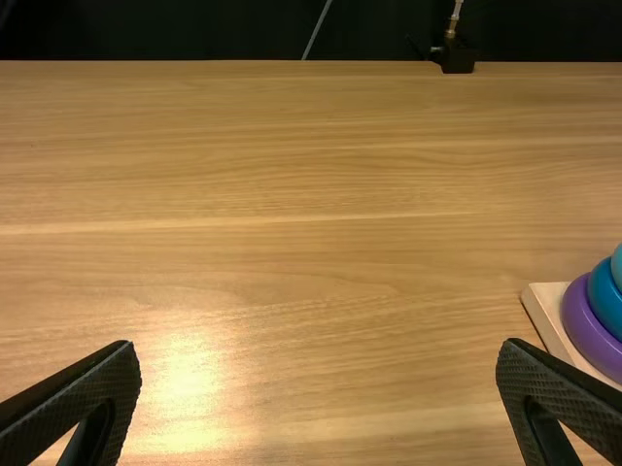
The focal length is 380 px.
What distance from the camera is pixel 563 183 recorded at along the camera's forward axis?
364 millimetres

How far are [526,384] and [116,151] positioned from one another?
0.399 m

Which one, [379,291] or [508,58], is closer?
[379,291]

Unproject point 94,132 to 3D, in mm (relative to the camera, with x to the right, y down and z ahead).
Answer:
(-233, -105, 400)

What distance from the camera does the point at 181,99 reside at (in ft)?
1.518

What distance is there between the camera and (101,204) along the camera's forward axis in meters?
0.316

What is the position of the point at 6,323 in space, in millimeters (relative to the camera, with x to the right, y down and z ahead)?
(-190, 57, 233)

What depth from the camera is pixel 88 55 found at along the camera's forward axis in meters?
0.553

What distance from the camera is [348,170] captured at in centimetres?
36.5

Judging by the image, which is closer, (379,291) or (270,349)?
(270,349)

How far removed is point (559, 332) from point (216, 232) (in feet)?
0.790

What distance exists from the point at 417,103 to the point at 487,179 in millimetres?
163

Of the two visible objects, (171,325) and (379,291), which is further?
(379,291)

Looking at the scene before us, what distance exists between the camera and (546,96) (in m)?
0.509

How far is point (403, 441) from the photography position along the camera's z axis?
7.58 inches

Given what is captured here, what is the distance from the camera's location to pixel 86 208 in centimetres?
31.2

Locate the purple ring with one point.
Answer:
(587,330)

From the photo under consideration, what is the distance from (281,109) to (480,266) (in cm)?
29.1
